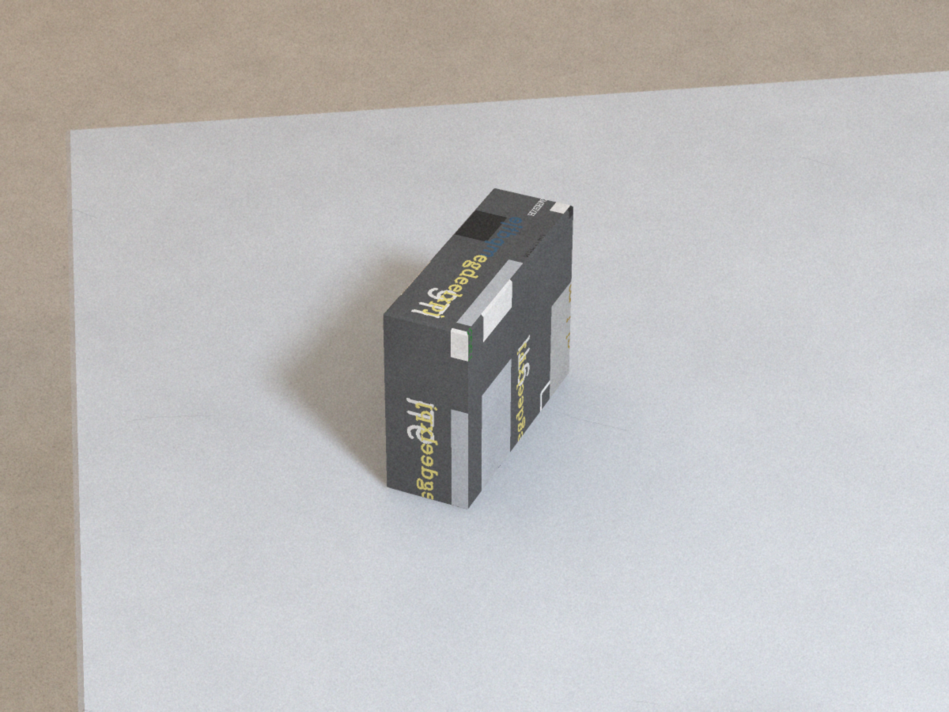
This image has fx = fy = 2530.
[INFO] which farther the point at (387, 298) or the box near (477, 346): The point at (387, 298)
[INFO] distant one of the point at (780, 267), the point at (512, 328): The point at (780, 267)
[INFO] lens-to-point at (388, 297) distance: 0.92 meters
